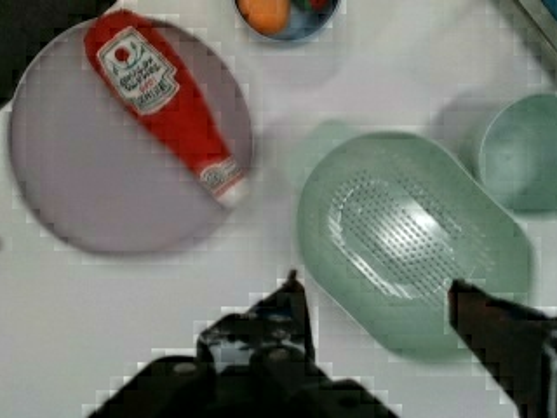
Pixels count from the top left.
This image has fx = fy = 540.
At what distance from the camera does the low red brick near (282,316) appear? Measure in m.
low red brick not visible

Point to the strainer.
(413,239)

